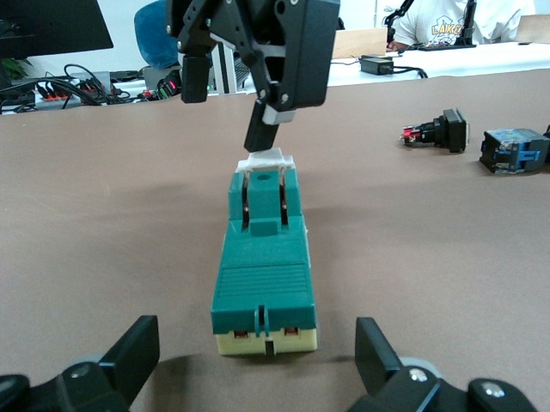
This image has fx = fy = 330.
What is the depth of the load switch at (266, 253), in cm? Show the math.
Physical span ≈ 4.3 cm
Opposite edges: (221, 257), (308, 251)
Span in pixels = √((308 − 221)² + (257 − 251)²) = 87 px
Distance from the camera = focal length × physical span ÷ span in pixels = 330 × 4.3 ÷ 87 = 16.3 cm
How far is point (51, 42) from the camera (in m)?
0.874
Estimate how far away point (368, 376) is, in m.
0.128
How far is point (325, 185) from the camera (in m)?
0.294
